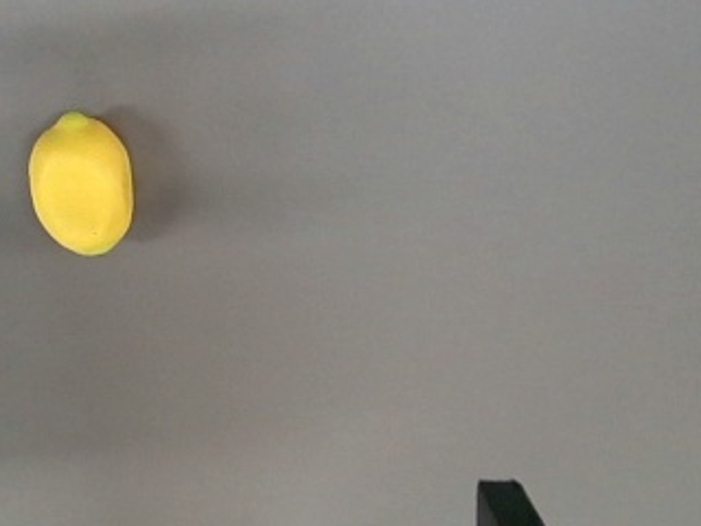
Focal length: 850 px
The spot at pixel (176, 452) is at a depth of 635 mm.
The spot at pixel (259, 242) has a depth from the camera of 577 mm.
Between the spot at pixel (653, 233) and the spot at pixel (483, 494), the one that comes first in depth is the spot at pixel (483, 494).
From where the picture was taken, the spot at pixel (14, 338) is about 591 mm away.
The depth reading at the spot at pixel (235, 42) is 525 mm.
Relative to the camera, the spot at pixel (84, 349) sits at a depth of 598 mm.
